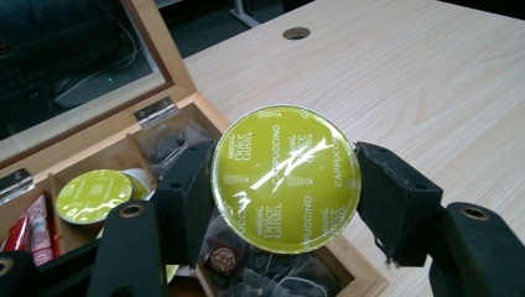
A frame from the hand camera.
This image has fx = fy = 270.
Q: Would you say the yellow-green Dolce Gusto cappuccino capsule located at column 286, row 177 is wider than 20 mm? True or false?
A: True.
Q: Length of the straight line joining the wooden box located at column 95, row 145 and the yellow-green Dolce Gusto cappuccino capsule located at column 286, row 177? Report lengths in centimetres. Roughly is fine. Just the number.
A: 23
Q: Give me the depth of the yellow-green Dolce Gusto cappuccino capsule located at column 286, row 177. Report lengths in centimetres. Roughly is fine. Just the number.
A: 9
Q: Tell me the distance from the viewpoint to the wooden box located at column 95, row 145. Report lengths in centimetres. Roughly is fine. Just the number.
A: 24
